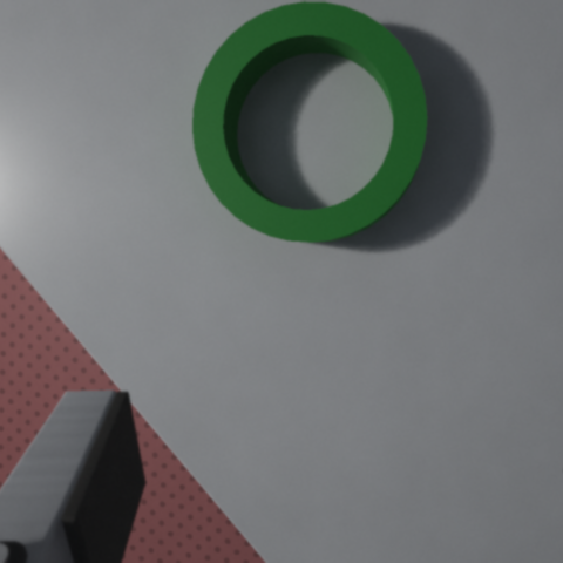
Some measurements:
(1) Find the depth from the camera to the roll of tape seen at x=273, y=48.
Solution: 265 millimeters.
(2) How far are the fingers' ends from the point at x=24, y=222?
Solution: 255 millimeters.
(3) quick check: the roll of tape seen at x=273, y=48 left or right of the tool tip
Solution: Left.
